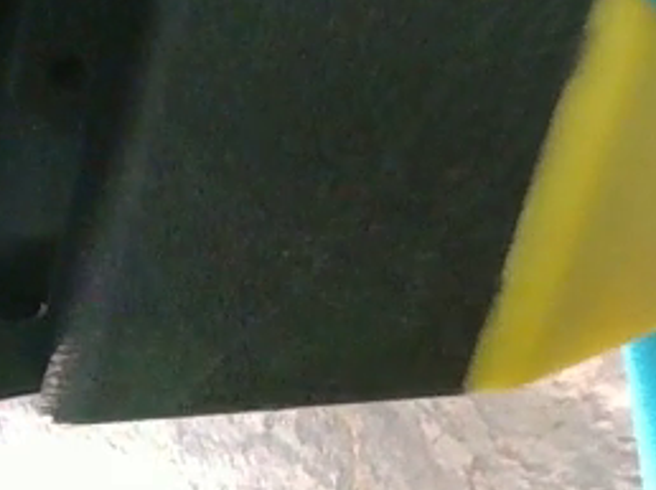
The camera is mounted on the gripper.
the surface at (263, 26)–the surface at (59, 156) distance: 0.022 m.
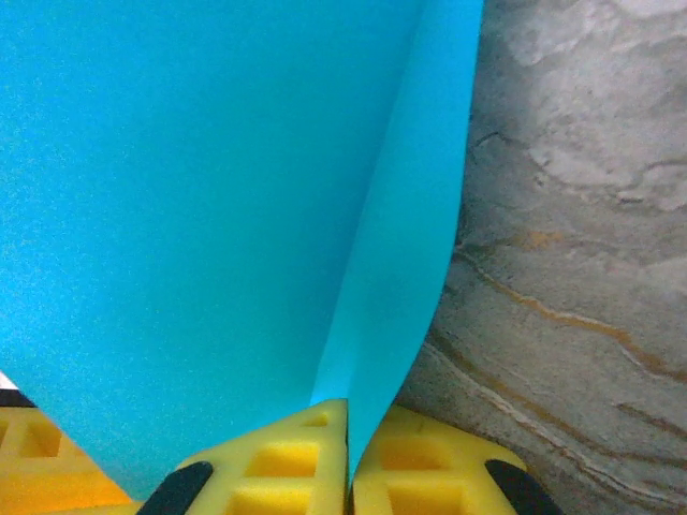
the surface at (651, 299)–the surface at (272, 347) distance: 0.070 m.
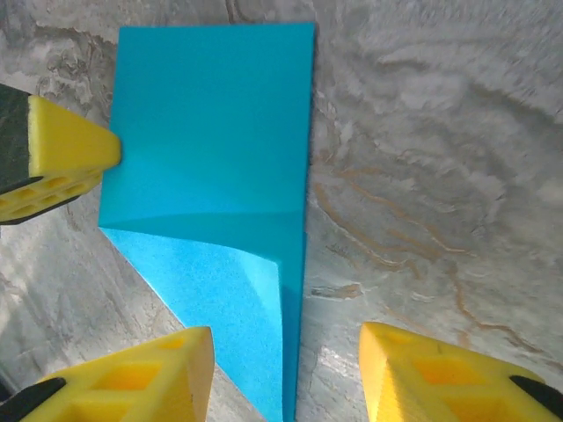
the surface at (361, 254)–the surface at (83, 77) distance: 0.271 m.
